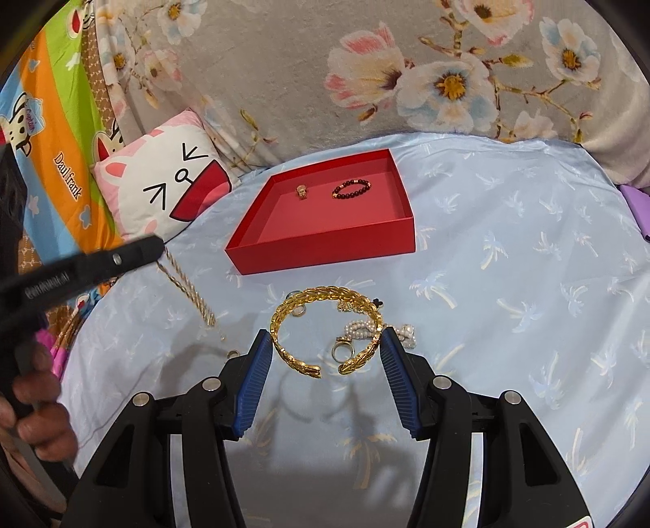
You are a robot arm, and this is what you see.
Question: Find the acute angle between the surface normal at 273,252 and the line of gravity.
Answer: Approx. 88°.

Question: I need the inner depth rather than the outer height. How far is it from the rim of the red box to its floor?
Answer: Approx. 1.8 inches.

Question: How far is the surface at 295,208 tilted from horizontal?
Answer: Approx. 3°.

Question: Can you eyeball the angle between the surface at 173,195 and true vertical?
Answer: Approx. 19°.

